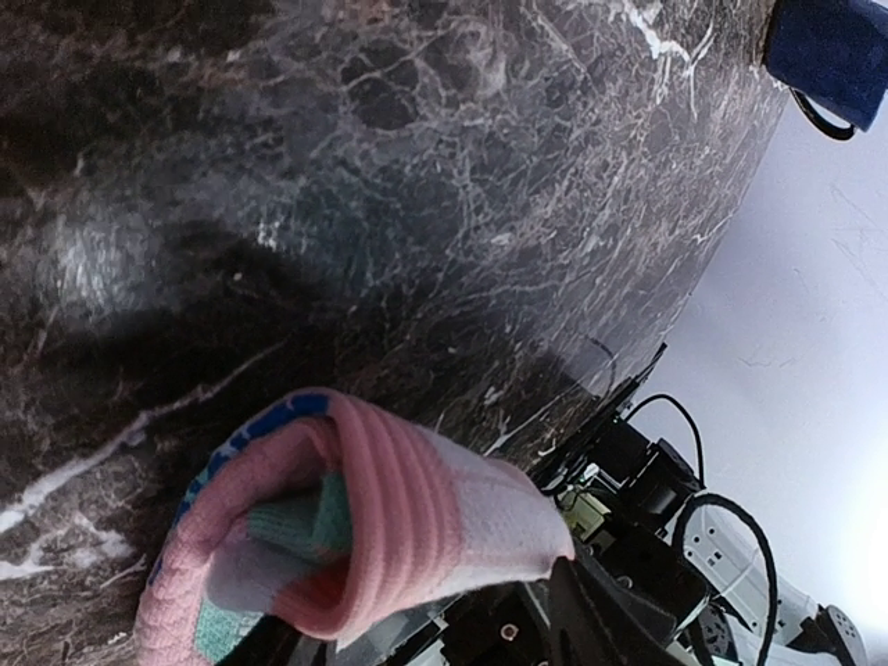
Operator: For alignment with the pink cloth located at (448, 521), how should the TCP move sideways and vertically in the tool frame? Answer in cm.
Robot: right: 0.0, up: 2.9
